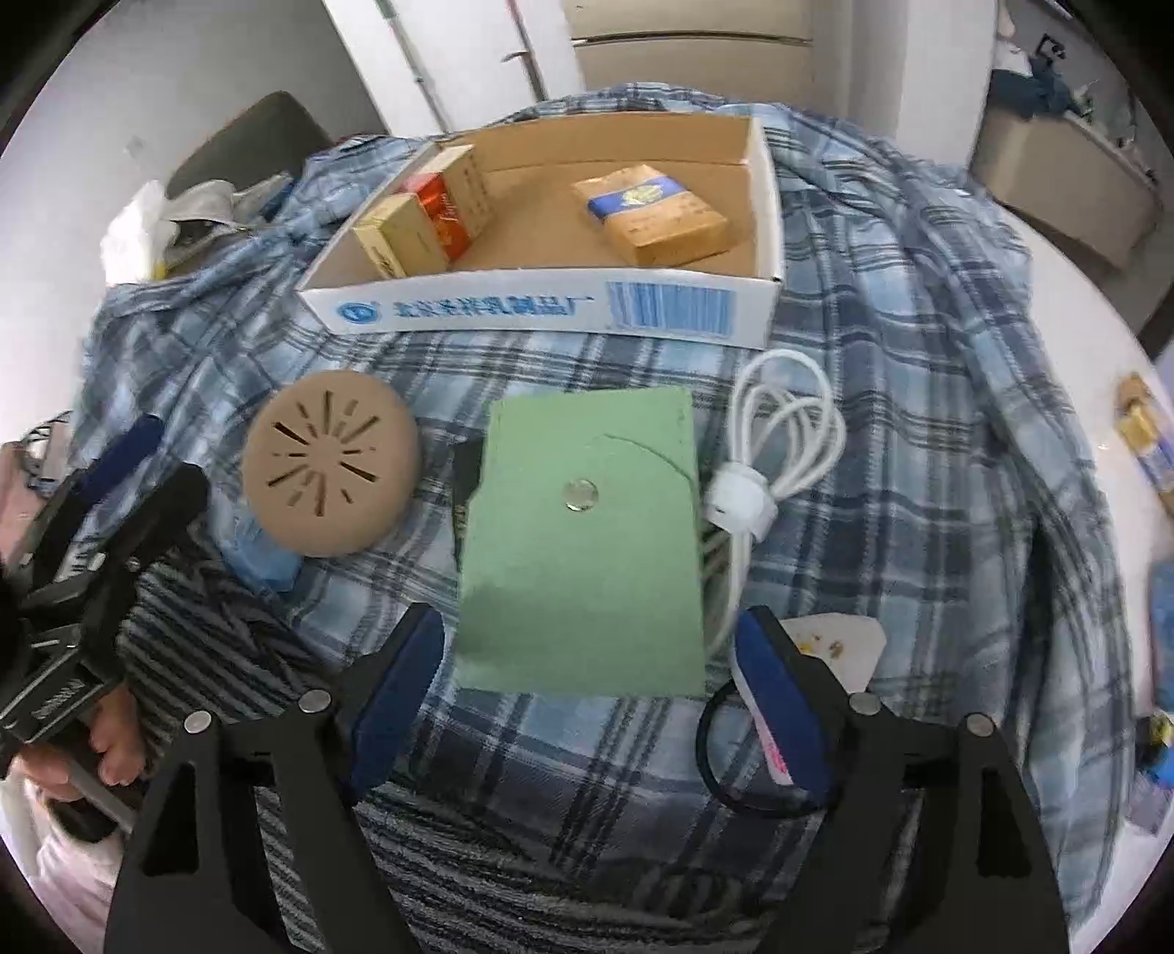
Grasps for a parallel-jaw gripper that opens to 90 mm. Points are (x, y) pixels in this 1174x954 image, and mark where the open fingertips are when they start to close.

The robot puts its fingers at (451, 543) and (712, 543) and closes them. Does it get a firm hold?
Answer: Yes

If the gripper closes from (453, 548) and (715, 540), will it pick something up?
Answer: Yes

